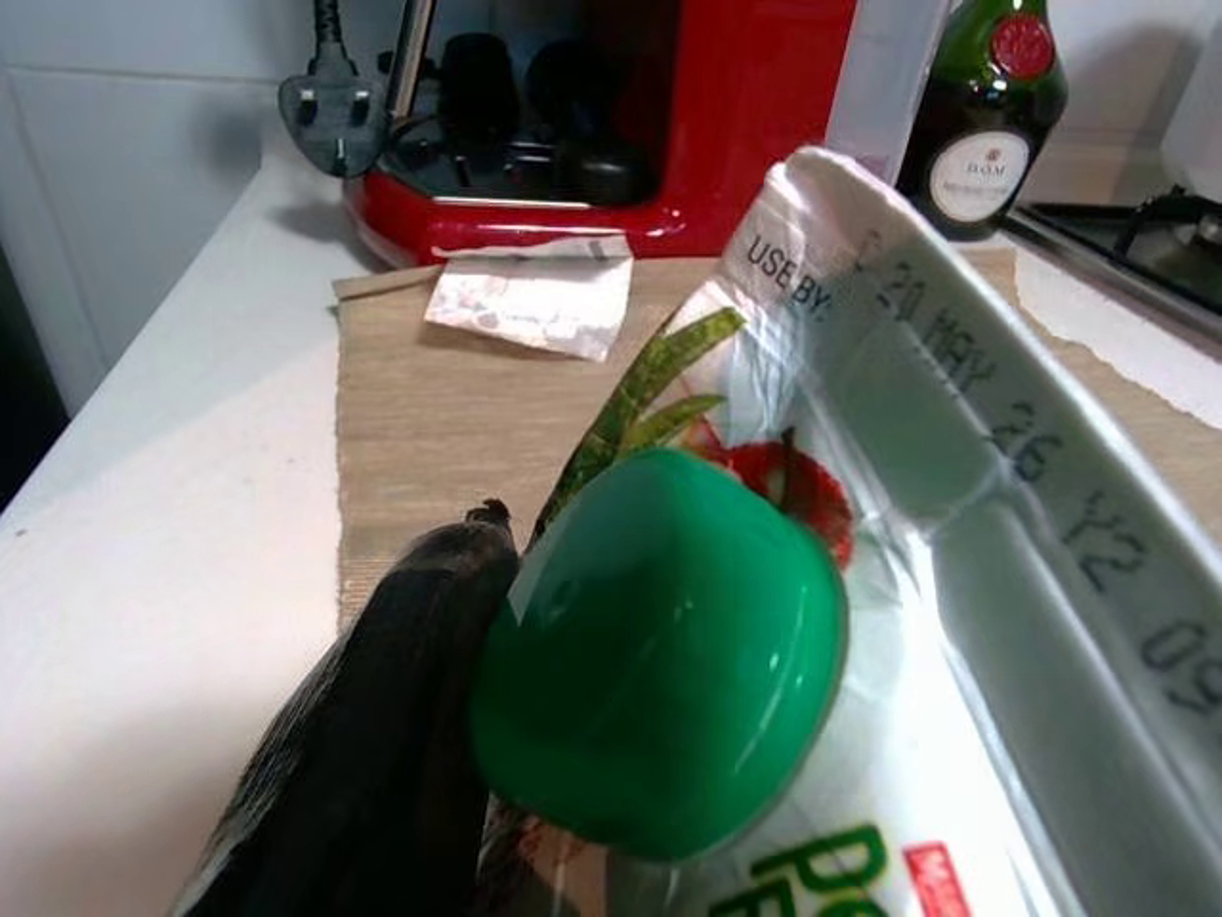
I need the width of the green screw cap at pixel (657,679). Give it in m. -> ~0.029 m.
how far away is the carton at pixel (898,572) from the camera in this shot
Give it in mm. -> ~66 mm.
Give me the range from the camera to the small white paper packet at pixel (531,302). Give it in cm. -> ~29.7 cm.
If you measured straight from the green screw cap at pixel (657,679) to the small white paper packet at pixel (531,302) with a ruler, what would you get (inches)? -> ~10.0 in.
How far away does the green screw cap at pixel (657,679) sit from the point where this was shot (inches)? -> ~2.3 in.
